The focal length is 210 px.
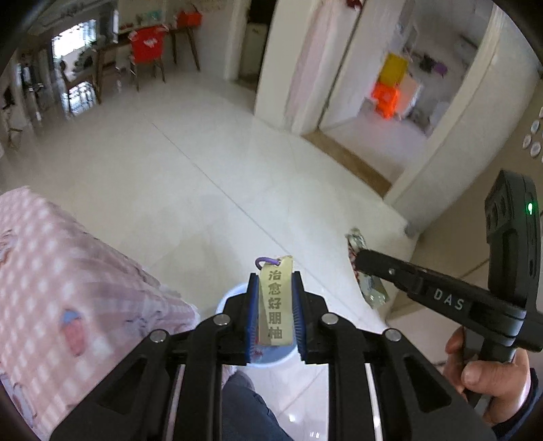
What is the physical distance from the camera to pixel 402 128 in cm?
251.2

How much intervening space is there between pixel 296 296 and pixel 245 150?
134.6 cm

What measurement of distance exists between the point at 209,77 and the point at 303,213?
2.368m

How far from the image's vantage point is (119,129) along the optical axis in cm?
127.4

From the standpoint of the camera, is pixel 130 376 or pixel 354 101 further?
pixel 354 101

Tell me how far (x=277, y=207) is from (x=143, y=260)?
71.0 centimetres

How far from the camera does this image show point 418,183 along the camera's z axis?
107.3 centimetres

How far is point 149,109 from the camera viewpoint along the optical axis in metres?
1.492

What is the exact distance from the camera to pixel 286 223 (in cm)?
104.3

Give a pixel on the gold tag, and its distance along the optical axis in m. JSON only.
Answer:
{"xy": [276, 302], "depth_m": 0.116}

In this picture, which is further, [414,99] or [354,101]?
[414,99]

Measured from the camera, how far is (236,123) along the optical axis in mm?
1500

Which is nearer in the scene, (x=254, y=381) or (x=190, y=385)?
(x=190, y=385)

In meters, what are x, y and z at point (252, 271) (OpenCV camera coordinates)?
(-0.081, 0.188, 0.868)

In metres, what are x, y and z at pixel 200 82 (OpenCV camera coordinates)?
(-0.871, -1.765, 1.986)

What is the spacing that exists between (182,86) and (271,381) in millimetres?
2772

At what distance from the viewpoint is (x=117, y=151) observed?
1.123 meters

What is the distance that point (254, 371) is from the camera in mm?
638
